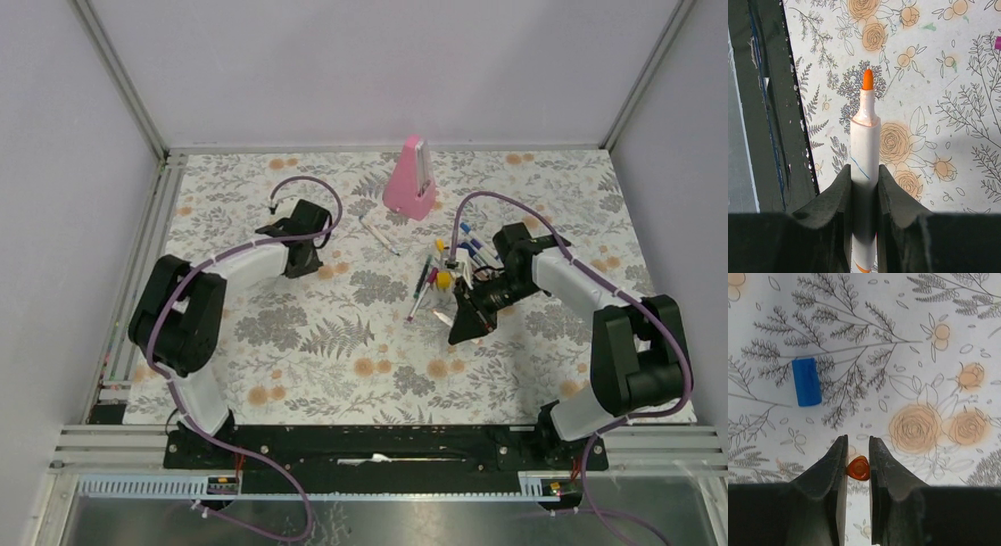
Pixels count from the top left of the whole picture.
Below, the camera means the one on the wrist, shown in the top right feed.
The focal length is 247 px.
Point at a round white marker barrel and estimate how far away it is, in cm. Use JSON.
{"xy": [864, 142], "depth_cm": 10.5}
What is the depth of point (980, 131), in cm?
19.3
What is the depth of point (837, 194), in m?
0.096
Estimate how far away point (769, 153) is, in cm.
33.9
